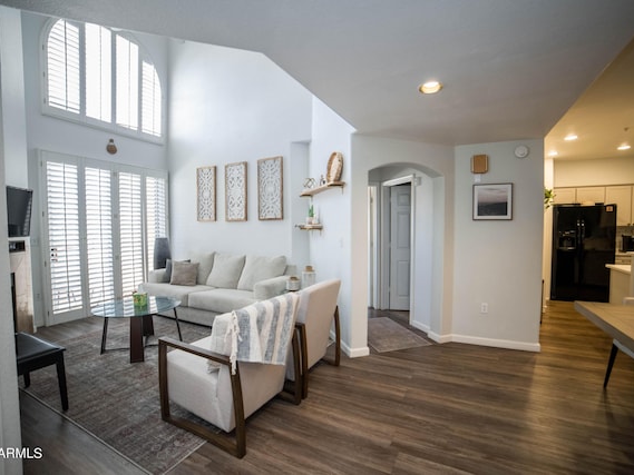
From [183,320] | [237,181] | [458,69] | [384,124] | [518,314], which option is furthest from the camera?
[237,181]

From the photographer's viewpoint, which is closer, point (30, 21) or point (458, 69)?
point (458, 69)

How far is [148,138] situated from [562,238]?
25.6 ft

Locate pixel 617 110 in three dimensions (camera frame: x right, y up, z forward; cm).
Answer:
(319, 135, 312)

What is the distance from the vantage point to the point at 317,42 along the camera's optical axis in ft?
5.01

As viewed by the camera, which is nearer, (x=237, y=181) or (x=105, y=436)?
(x=105, y=436)

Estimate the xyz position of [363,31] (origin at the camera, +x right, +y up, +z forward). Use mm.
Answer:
(227, 999, 1436)

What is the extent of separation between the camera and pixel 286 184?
4616 millimetres

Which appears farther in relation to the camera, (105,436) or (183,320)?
(183,320)

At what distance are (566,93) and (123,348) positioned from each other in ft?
15.3

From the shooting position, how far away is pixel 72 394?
7.97 feet

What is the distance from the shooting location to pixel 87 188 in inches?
175

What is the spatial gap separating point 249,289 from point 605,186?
6460 millimetres

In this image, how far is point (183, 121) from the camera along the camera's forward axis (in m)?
5.65

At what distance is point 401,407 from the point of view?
225 centimetres

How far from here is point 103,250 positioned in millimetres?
4641

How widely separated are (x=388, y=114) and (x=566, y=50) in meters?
1.20

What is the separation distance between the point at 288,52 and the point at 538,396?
10.2ft

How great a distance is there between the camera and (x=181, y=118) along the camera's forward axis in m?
5.68

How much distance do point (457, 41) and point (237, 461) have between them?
2.61 meters

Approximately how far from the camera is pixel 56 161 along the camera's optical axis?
4119 mm

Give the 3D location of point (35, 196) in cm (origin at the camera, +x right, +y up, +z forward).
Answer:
(-371, 54, 393)

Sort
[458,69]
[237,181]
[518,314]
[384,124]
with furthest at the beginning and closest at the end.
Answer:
[237,181] > [518,314] > [384,124] > [458,69]
